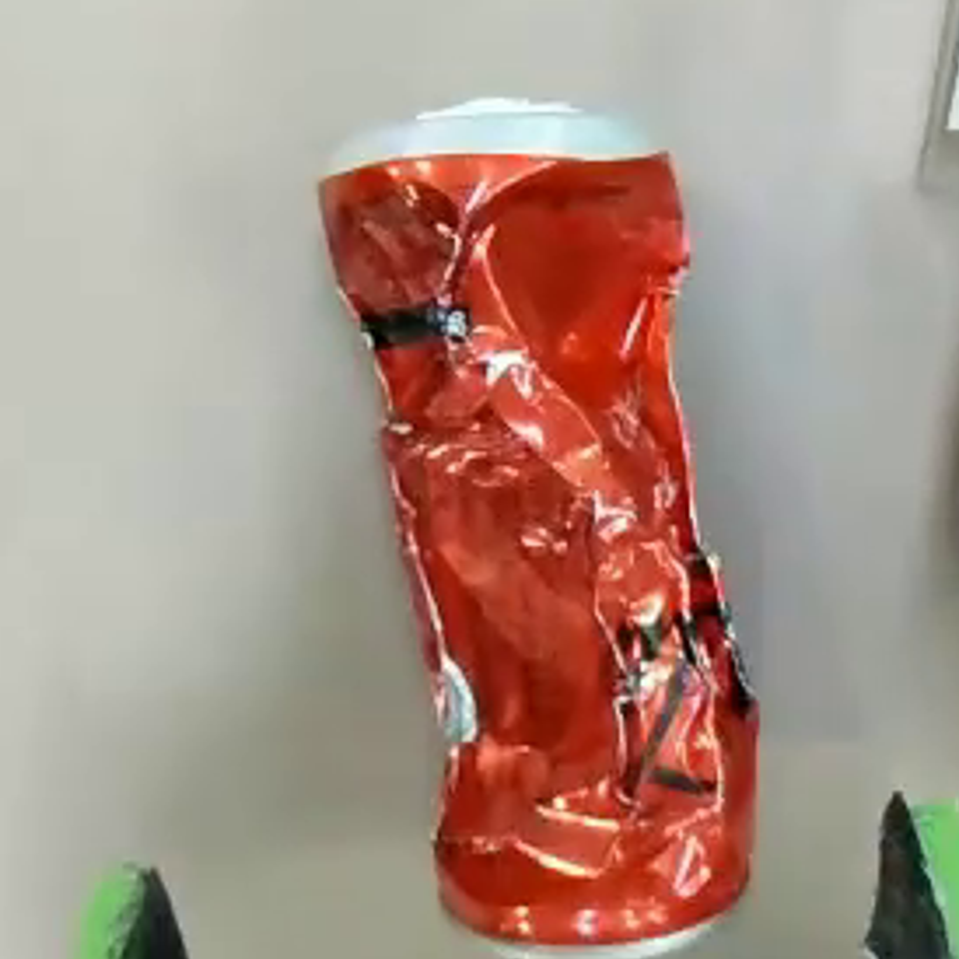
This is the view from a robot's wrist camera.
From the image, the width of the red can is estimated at 4 cm.
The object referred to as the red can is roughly 12 cm long.
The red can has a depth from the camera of 18 cm.
